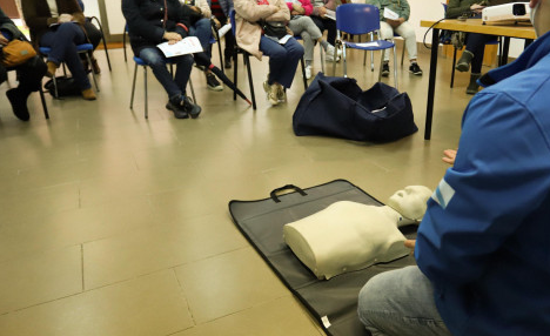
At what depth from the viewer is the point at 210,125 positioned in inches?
137

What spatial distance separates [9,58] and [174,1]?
130 cm

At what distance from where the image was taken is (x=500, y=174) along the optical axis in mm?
679

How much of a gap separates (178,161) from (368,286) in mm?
1782

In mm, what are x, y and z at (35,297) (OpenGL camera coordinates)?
(-819, -446, -1677)

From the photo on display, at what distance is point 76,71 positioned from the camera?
14.0 feet

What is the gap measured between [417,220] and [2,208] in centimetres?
198

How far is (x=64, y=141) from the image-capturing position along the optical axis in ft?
10.6

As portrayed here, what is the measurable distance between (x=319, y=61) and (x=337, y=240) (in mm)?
4772

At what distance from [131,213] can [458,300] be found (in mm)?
1688

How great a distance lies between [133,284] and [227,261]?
34 cm

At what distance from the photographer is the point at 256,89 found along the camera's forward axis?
180 inches

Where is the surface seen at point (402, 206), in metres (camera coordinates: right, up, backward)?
(0.56, -0.17, -1.86)

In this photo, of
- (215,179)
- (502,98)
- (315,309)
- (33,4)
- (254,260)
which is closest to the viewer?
(502,98)

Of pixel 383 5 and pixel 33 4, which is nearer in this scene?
pixel 33 4

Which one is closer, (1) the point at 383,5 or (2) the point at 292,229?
(2) the point at 292,229

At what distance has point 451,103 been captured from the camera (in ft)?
12.4

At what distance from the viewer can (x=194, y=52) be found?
3614 mm

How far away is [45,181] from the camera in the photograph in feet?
8.54

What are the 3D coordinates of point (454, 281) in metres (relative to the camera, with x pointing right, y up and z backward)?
(0.36, -0.23, -0.85)

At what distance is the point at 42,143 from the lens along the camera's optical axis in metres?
3.20

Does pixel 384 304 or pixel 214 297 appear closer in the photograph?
pixel 384 304

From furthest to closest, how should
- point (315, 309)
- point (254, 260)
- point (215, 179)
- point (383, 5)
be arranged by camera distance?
point (383, 5), point (215, 179), point (254, 260), point (315, 309)
